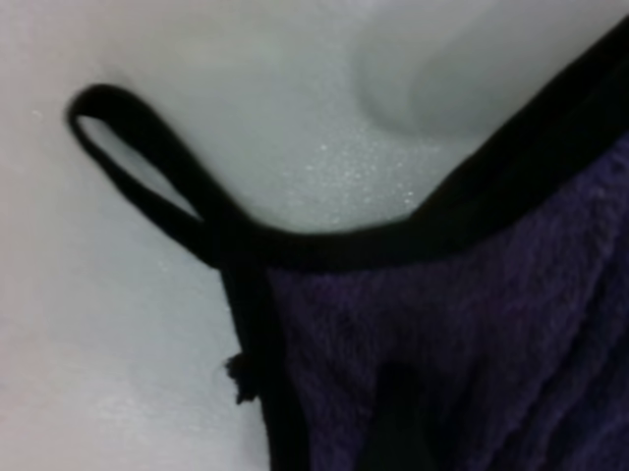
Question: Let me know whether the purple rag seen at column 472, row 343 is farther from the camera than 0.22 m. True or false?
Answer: false

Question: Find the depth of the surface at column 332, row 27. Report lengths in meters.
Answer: about 0.125 m

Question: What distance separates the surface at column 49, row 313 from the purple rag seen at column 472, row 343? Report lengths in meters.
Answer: about 0.095 m

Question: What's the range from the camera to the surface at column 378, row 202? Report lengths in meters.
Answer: about 0.129 m

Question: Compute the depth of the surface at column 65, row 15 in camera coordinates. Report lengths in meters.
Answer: about 0.129 m

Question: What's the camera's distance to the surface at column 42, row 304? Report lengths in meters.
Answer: about 0.139 m

